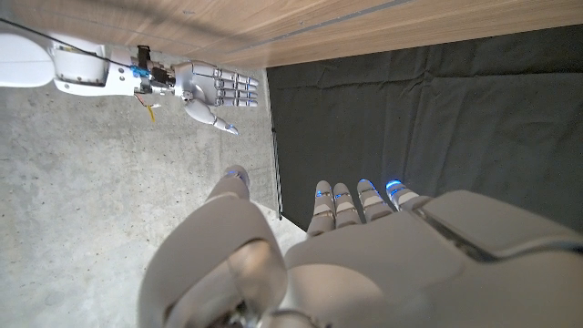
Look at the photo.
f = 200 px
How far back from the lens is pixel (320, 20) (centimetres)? Close to 40.9 cm.
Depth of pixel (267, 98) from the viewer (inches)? About 46.4 in.
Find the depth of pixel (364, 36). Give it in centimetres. Depth: 48.7 cm.
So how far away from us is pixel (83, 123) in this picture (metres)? Approximately 0.690 m.
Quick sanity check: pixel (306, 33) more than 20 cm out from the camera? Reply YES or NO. YES
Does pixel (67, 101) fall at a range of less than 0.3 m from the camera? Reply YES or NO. NO
